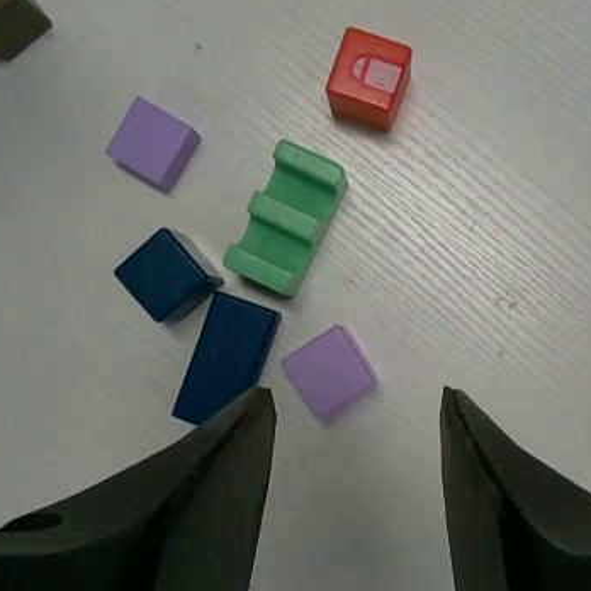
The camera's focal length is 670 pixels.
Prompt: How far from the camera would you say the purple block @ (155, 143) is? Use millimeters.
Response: About 293 mm.

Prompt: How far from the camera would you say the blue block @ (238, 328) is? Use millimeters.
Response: About 293 mm.

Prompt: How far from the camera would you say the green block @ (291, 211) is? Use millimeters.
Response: About 277 mm.

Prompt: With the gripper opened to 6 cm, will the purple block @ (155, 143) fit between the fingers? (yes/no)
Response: Yes

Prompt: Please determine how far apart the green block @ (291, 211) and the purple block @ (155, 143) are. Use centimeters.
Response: Somewhere around 7.3 cm.

